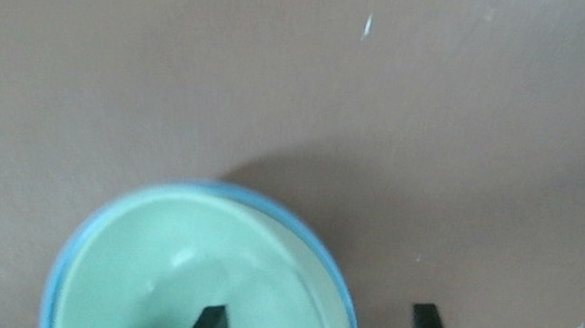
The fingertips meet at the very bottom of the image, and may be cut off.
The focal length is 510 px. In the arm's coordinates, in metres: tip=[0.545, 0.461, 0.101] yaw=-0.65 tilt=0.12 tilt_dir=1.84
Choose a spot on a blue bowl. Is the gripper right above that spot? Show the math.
Blue bowl: pixel (324, 252)
Going straight down, the gripper lands at: (330, 300)
Error right in the image ≈ -0.007 m
Error up in the image ≈ 0.008 m
Image right, in the arm's axes = (cos(yaw), sin(yaw)) = (cos(-0.65), sin(-0.65)) = (0.796, -0.605)
Image up, in the arm's axes = (-sin(yaw), cos(yaw)) = (0.605, 0.796)
Move = error right * image right + error up * image up = -0.007 * (0.796, -0.605) + 0.008 * (0.605, 0.796) = (-0.001, 0.011) m
Goal = tip + move = (0.545, 0.461) + (-0.001, 0.011) = (0.544, 0.472) m
Length of the move = sqrt((-0.001)^2 + 0.011^2) = 0.011 m
Lined up (within 0.02 m)? 0.011 < 0.02, so yes
